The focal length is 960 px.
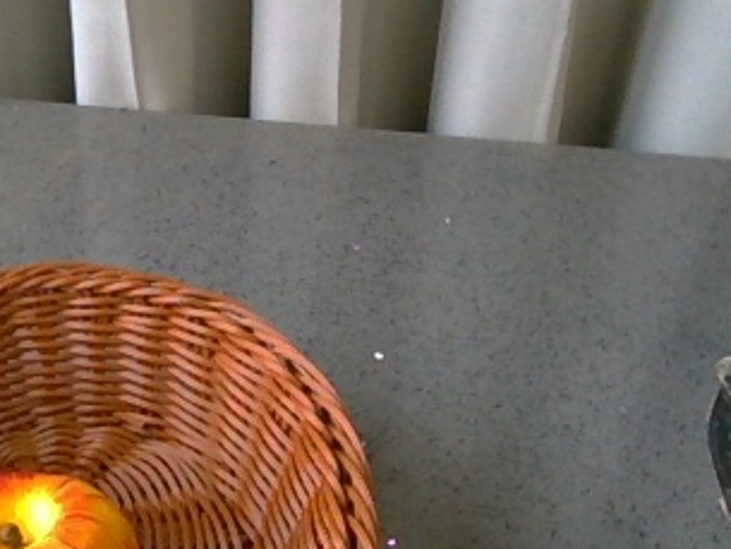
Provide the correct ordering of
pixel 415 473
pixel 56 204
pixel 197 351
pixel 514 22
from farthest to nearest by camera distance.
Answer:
pixel 514 22 → pixel 56 204 → pixel 415 473 → pixel 197 351

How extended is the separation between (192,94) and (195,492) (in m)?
0.374

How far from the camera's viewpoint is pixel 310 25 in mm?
627

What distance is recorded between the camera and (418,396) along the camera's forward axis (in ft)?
1.513

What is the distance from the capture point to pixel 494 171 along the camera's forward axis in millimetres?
651

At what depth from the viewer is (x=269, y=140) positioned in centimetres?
65.9

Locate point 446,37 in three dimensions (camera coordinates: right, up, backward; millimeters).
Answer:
(55, 164, -662)

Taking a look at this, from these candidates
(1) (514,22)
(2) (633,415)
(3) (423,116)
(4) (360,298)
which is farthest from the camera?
(3) (423,116)

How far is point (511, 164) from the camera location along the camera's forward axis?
0.663 metres

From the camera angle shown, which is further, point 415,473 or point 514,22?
point 514,22

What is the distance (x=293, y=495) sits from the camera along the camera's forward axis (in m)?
0.337

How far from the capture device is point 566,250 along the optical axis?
577mm

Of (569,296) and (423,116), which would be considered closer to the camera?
(569,296)

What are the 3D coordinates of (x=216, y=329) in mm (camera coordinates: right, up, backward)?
(-59, -22, -375)

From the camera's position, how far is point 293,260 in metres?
0.542

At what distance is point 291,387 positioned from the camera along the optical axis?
0.349m

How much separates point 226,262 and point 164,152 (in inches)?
5.43

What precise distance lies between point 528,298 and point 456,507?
0.518 ft

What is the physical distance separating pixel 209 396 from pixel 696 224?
360mm

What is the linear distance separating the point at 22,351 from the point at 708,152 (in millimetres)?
493

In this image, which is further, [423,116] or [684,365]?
[423,116]

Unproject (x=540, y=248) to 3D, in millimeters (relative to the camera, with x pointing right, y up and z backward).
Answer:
(100, 16, -577)

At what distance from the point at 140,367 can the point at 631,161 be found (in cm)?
40.9
